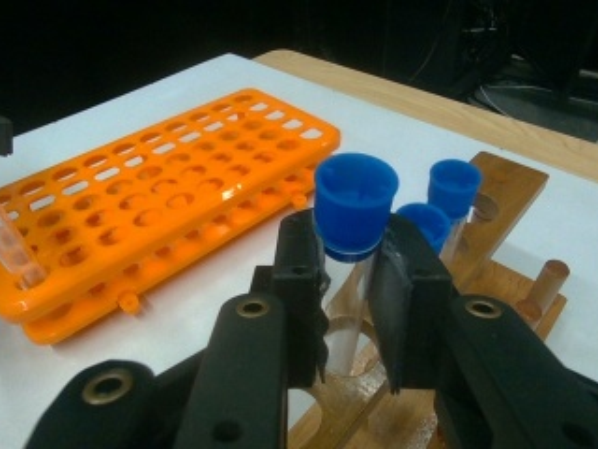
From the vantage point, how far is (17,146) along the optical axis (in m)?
0.42

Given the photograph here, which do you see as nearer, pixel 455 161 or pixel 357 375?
pixel 357 375

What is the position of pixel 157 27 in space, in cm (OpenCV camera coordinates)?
(-39.8, -55.7, 114.5)

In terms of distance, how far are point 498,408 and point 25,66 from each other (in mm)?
1139

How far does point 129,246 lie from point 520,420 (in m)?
0.22

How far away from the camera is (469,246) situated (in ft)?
0.53

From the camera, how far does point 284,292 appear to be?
0.236ft

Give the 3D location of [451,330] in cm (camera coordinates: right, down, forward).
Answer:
(2.6, 1.8, 6.8)

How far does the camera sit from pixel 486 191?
0.19 meters

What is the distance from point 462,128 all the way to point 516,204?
0.28m

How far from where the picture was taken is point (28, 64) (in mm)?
918

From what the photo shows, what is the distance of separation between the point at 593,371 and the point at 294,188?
0.21m

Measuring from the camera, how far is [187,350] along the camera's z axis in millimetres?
233

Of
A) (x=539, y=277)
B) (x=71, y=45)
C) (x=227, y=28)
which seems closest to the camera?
(x=539, y=277)

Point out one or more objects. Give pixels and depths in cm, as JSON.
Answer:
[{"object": "blue-capped tube", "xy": [354, 210], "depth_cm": 6.8}, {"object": "wooden rack", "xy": [509, 199], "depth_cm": 18.2}]

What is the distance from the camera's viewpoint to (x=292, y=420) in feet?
0.65

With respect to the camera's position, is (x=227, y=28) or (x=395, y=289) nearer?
(x=395, y=289)

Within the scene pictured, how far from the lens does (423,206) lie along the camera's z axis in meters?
0.11
